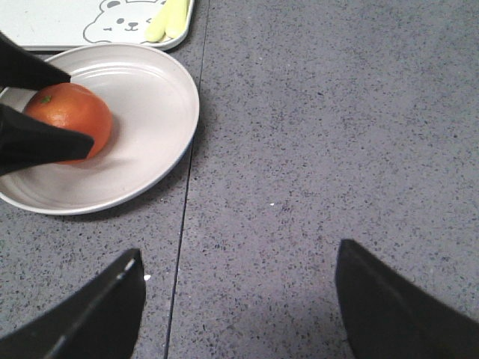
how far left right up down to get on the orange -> 13.9 centimeters left; 1.6 centimeters up.
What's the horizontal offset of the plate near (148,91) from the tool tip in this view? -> 9.3 centimeters left.
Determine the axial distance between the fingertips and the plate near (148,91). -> About 28.6 centimeters.
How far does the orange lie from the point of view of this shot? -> About 29.9 centimeters.
